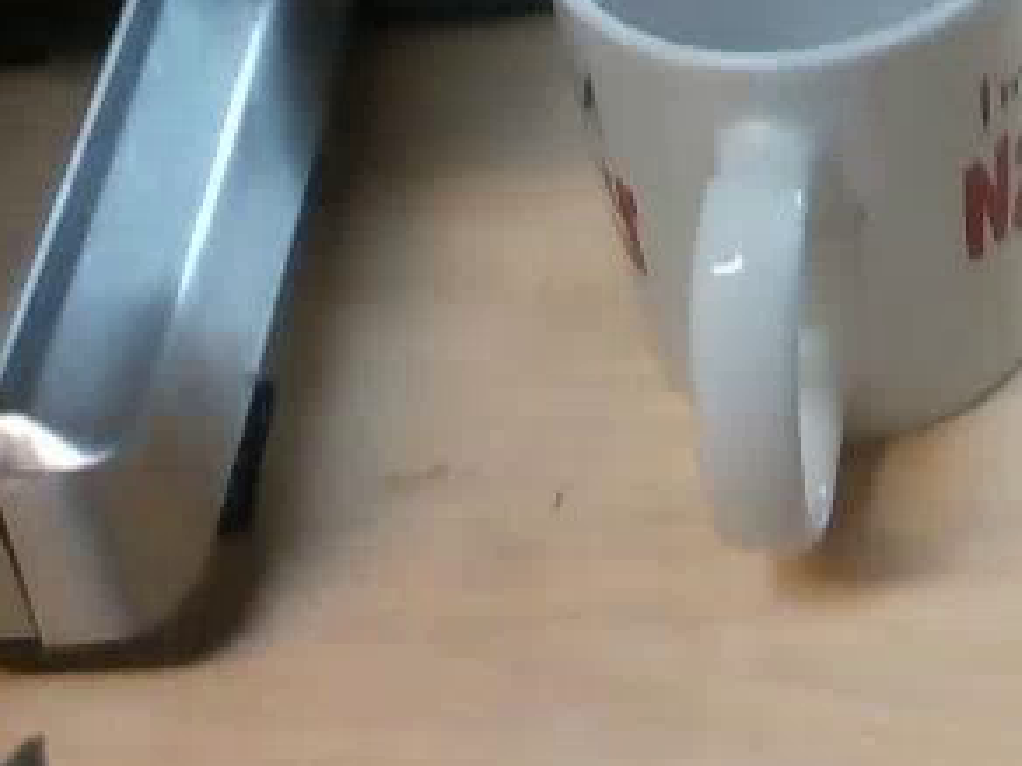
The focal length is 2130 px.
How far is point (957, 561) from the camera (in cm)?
35.8
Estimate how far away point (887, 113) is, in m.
0.317
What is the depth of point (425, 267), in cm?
41.9
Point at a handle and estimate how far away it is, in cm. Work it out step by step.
Location: (764, 369)
Opposite edges: (741, 127), (782, 552)
Apparent span = √((782 − 741)² + (552 − 127)²) = 427 px
Actual span ≈ 6.6 cm
Distance from the camera = focal length × actual span ÷ apparent span = 2130 × 6.6 ÷ 427 = 32.9 cm
